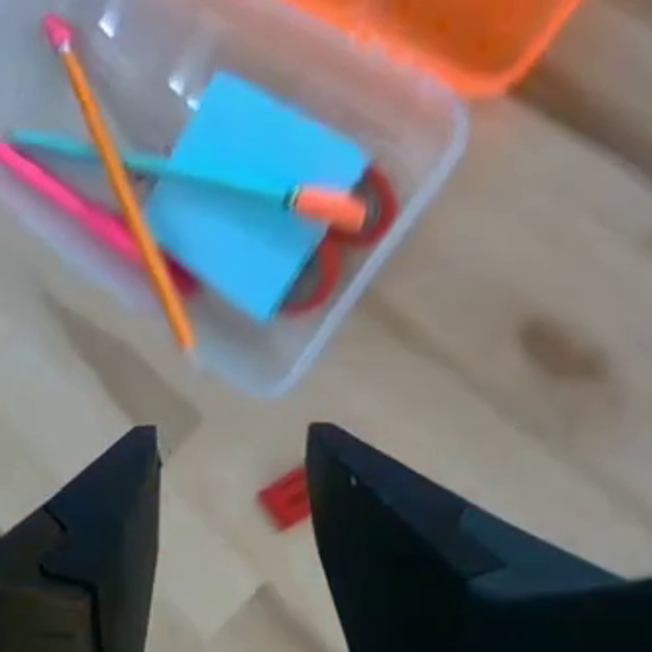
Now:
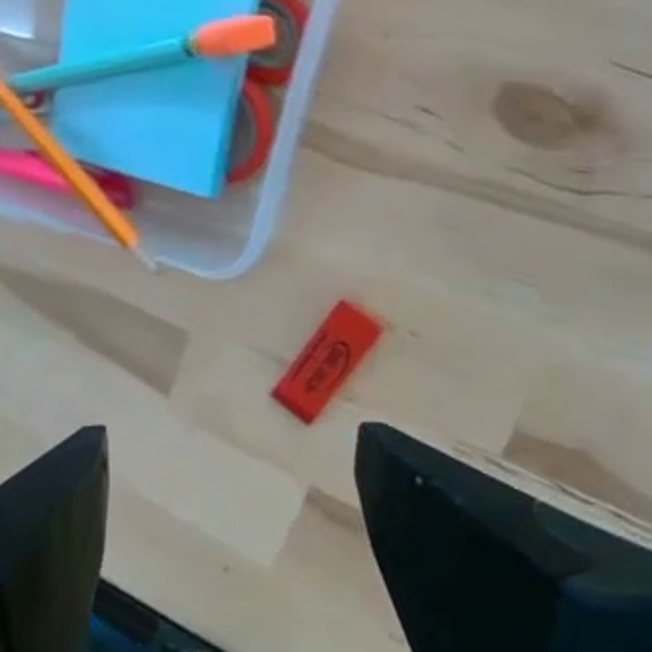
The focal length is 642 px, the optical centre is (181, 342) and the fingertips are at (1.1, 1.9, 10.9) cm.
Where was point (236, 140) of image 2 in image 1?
[299, 281]
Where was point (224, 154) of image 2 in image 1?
[287, 290]
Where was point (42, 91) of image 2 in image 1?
[146, 174]
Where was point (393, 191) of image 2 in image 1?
[420, 370]
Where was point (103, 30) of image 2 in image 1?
[218, 150]
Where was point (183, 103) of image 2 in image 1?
[268, 237]
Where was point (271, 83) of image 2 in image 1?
[347, 242]
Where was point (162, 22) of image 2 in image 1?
[272, 164]
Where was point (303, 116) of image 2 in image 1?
[367, 285]
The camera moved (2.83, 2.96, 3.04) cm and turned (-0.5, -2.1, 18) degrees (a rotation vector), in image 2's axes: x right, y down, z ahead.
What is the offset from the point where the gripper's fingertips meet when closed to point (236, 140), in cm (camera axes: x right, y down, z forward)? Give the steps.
In image 1: (299, 281)
Lens distortion: small
Without the rotation = (299, 281) rotated by (0.5, 2.1, -18) degrees = (297, 238)
Parallax in y = 238 - 140 = 98 px
Pixels from centre = 238 - 342 = -104 px
Depth = (focal length * move down - pixels from centre * move ahead) / parallax = (642 * 2.96 - (-104) * 3.04) / 98 = (1900.32 - (-316.16)) / 98 = 2216.48 / 98 = 22.6 cm
Right of the camera = (x - centre x) * depth / focal length = (236 - 181) * 22.6 / 642 = 1.9 cm
Down from the camera = (y - centre y) * depth / focal length = (140 - 342) * 22.6 / 642 = -7.1 cm
From the fingertips = (right, down, depth) - fingertips = (1.9, -7.1, 22.6) - (1.1, 1.9, 10.9) = (0.8, -9.0, 11.7) cm
If I closed now, would that point be between the fingertips? no
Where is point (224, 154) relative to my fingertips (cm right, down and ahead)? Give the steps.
In image 1: (287, 290)
Lens distortion: small
Without the rotation = (287, 290) rotated by (0.5, 2.1, -18) degrees = (289, 250)
Parallax in y = 250 - 154 = 96 px
Pixels from centre = 250 - 342 = -92 px
Depth = (focal length * move down - pixels from centre * move ahead) / parallax = (642 * 2.96 - (-92) * 3.04) / 96 = (1900.32 - (-279.68)) / 96 = 2180 / 96 = 22.7 cm
Right of the camera = (x - centre x) * depth / focal length = (224 - 181) * 22.7 / 642 = 1.5 cm
Down from the camera = (y - centre y) * depth / focal length = (154 - 342) * 22.7 / 642 = -6.6 cm
From the fingertips = (right, down, depth) - fingertips = (1.5, -6.6, 22.7) - (1.1, 1.9, 10.9) = (0.4, -8.5, 11.8) cm
If I closed now, would that point be between the fingertips? no
